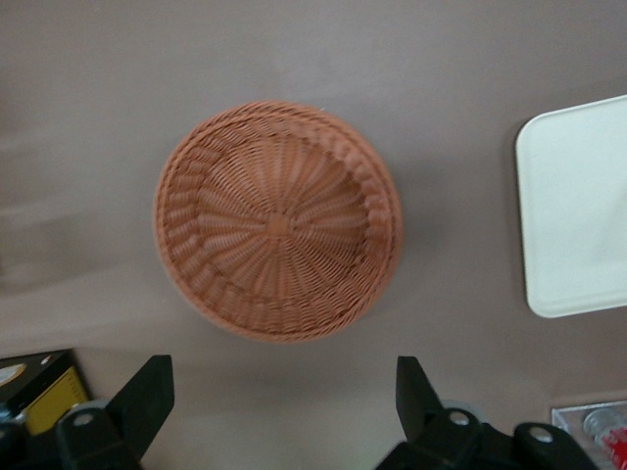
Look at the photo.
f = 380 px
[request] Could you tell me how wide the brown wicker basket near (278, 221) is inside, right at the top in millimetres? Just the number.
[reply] 273
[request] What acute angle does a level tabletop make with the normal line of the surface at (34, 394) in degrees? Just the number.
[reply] 1
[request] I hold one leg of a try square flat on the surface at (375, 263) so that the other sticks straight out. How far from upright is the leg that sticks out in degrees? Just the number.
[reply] 63
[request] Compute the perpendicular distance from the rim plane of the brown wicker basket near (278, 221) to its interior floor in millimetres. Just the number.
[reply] 49
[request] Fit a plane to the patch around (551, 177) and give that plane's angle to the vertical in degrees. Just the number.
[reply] 89
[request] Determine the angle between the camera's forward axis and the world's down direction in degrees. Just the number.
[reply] 17
